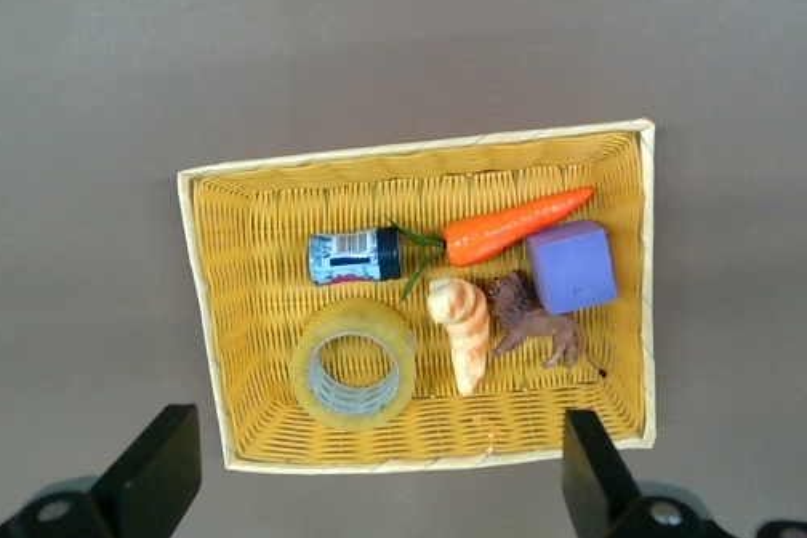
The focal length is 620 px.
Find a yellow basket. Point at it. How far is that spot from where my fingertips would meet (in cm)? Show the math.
Where the fingertips would meet: at (387, 423), depth: about 16.4 cm
Yellow basket: at (252, 212), depth: about 56.5 cm
Ahead = object depth - fingertip depth = 56.5 - 16.4 = 40.1 cm
Right of the fingertips: about -15.0 cm
Down from the fingertips: about -4.7 cm
Distance = sqrt(ahead^2 + right^2 + down^2) = sqrt(40.1^2 + (-15.0)^2 + (-4.7)^2) = 43.1 cm
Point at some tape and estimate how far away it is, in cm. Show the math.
Pixel: (348, 407)
Opposite edges: (353, 298), (353, 431)
Size in pixels = 431 - 298 = 133 px
Actual size: about 11.8 cm
Depth = focal length * actual size / size in pixels = 620 * 11.8 / 133 = 55.0 cm
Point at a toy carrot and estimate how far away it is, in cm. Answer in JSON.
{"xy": [473, 239], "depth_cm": 53.6}
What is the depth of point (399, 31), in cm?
54.2
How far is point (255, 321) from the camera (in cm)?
58.3
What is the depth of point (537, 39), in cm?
54.2
